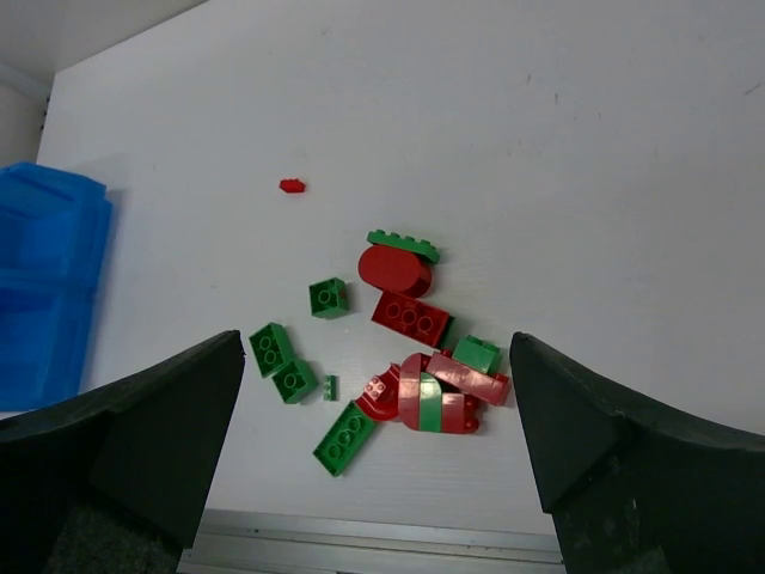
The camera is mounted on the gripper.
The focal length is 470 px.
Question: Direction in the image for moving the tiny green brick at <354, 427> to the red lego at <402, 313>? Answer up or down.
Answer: up

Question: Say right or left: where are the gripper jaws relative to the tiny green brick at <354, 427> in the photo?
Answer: right

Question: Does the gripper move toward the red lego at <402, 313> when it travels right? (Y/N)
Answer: Y

